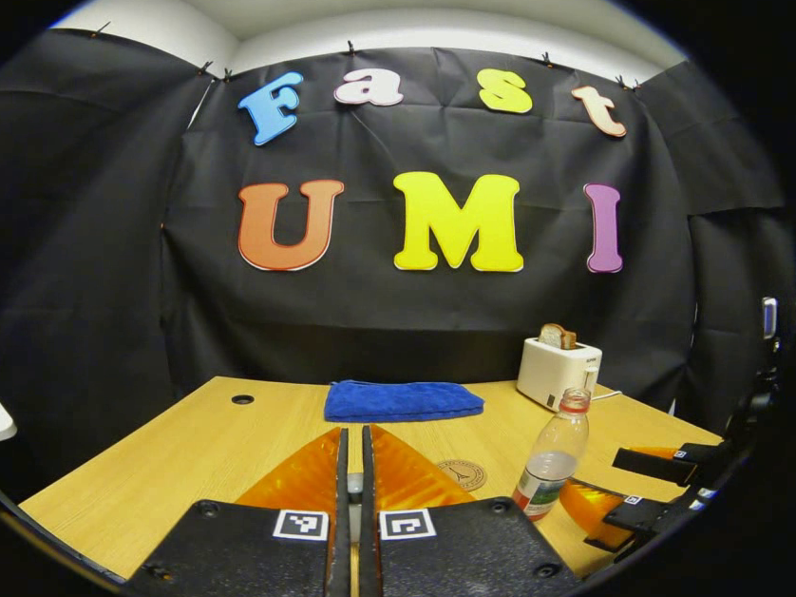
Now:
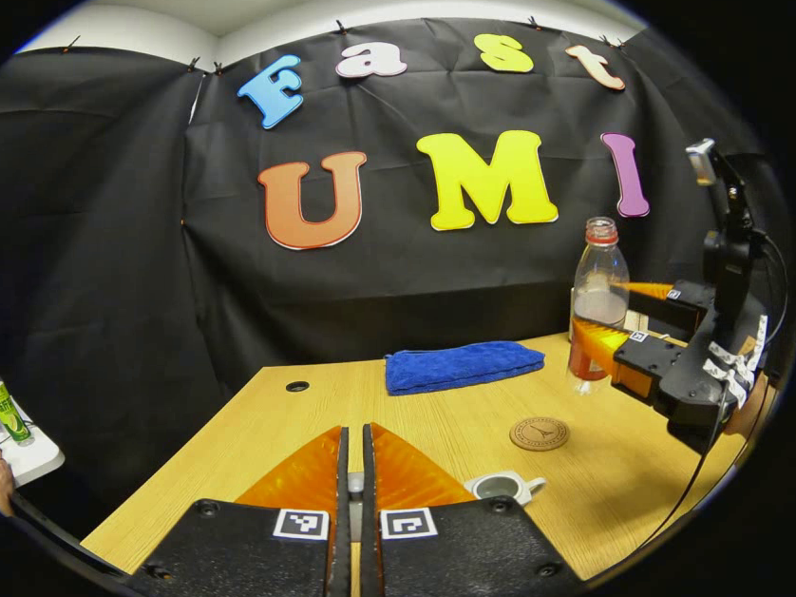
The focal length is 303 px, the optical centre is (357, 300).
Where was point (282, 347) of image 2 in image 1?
[235, 360]
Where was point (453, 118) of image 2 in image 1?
[436, 156]
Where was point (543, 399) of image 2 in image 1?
[471, 444]
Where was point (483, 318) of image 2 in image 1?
[431, 357]
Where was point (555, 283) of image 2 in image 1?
[508, 333]
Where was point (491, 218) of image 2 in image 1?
[454, 262]
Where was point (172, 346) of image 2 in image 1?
[133, 344]
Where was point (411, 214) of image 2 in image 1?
[377, 249]
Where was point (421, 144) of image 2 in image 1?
[398, 180]
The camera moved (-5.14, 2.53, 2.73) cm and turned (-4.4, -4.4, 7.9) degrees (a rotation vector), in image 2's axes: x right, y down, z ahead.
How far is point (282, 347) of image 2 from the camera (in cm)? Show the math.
In image 1: (235, 360)
Lens distortion: too large to triangulate
Depth by eye ≈ 79.4 cm
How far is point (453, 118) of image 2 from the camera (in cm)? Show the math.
In image 1: (436, 156)
Lens distortion: too large to triangulate
Depth by eye ≈ 63.8 cm
